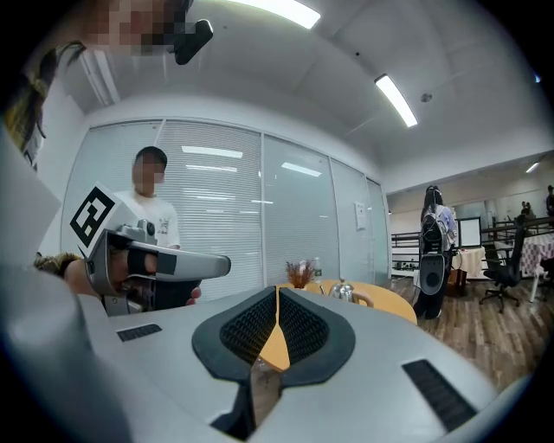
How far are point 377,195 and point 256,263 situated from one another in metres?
2.99

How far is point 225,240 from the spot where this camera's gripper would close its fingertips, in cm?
105.0

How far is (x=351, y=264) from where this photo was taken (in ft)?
5.78

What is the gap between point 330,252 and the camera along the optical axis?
1.58 m

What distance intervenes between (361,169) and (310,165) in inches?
56.23

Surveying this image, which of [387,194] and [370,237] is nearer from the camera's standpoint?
[370,237]

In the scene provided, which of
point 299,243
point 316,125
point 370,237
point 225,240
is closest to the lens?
point 225,240

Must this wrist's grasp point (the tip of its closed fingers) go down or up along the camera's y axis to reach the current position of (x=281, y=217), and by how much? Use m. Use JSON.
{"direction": "up", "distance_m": 0.094}

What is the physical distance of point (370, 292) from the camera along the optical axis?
0.76m

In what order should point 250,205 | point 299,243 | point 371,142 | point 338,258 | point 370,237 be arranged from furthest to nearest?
point 371,142 > point 370,237 > point 338,258 > point 299,243 > point 250,205

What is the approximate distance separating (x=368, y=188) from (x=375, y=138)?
5.065 ft

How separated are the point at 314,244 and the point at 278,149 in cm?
118.8

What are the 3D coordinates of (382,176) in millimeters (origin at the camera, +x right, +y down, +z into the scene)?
(2687, -1178, 2747)

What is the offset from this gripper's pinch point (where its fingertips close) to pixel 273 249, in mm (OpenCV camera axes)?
(-39, 215, 1126)

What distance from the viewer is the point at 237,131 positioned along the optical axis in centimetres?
121.2

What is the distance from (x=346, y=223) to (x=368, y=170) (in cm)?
161.6

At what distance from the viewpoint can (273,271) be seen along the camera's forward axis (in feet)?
3.95

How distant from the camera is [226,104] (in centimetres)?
119.6

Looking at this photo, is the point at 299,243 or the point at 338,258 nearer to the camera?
the point at 299,243

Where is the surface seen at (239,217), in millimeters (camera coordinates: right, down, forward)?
(-342, -36, 1130)

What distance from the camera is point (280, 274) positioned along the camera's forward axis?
1235 mm

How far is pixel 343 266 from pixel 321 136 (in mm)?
2020

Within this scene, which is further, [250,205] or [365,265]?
[365,265]

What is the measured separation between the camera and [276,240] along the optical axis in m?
1.26

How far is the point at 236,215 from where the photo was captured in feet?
3.68

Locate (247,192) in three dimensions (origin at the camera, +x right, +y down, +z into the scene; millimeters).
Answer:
(-289, -274, 1190)

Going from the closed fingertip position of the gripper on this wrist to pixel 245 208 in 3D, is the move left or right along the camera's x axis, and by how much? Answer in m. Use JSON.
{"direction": "left", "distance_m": 0.289}
